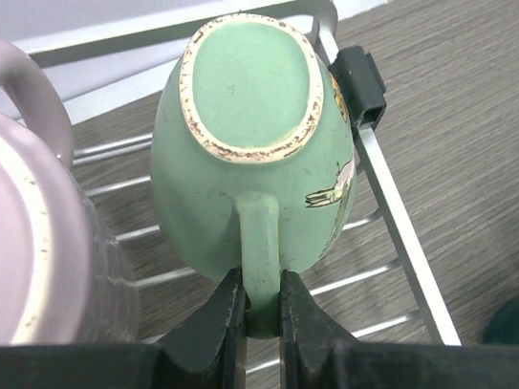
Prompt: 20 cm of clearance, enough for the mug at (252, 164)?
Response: Yes.

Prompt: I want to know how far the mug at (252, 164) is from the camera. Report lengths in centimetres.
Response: Around 11.4 cm.

